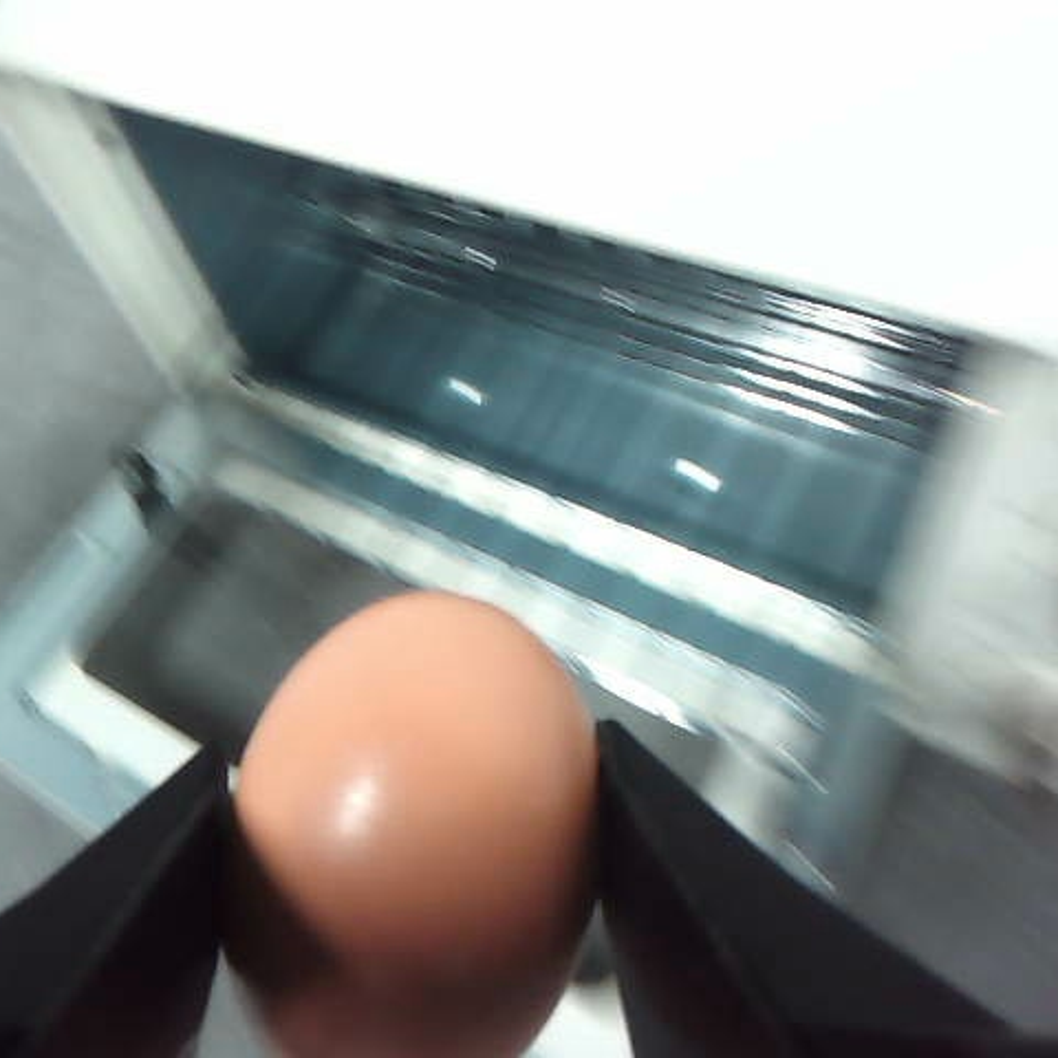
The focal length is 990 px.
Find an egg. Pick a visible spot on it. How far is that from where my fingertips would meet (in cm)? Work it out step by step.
Where the fingertips would meet: at (413, 764), depth ≈ 12.3 cm
Egg: at (411, 880), depth ≈ 9.3 cm
Ahead = object depth - fingertip depth = 9.3 - 12.3 = -3.0 cm
Right of the fingertips ≈ 0.0 cm
Down from the fingertips ≈ 0.4 cm
Distance = √(ahead² + right² + down²) = √((-3.0)² + 0.0² + 0.4²) = 3.0 cm
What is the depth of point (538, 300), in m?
0.421
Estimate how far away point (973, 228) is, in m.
0.182
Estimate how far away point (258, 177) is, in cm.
39.9
